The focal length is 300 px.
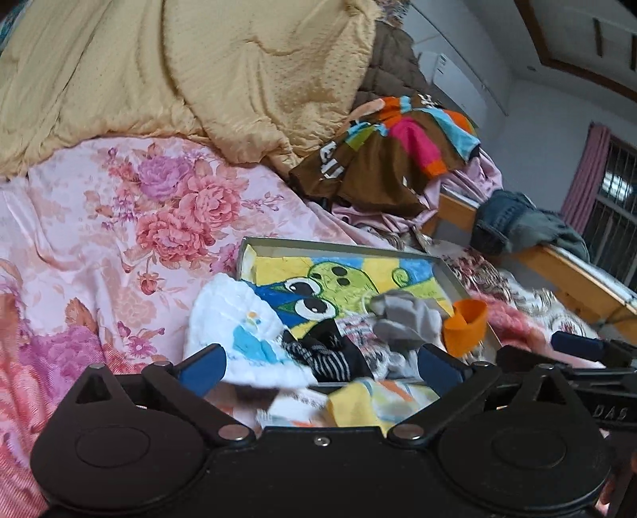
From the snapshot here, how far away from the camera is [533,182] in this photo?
2.231 metres

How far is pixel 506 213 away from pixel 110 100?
0.901 meters

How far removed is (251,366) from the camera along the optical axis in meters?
0.221

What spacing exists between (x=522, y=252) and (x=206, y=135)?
2.488ft

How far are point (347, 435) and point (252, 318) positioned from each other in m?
0.230

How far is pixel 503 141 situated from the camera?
2.379 metres

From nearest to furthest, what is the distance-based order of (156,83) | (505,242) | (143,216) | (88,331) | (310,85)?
1. (88,331)
2. (143,216)
3. (505,242)
4. (156,83)
5. (310,85)

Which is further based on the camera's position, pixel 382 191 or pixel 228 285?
pixel 382 191

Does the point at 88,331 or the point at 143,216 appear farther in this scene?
the point at 143,216

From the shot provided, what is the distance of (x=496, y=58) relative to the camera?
1796 millimetres

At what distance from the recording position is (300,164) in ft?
2.158

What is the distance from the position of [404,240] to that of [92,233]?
606 mm

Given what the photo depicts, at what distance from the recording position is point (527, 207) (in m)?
0.532

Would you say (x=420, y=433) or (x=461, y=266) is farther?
(x=461, y=266)

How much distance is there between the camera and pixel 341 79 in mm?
705

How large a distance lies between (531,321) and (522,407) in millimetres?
423

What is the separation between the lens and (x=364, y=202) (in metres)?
0.634

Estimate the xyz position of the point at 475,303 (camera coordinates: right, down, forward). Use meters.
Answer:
(0.208, 0.037, 0.366)

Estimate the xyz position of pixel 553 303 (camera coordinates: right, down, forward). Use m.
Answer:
(0.426, 0.051, 0.427)

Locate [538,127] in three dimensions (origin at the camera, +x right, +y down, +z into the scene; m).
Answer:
(2.119, -1.454, 2.074)

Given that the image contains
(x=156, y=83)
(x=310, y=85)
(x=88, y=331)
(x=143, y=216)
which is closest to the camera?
(x=88, y=331)

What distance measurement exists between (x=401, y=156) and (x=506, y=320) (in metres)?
0.423

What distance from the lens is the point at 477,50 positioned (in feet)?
5.332
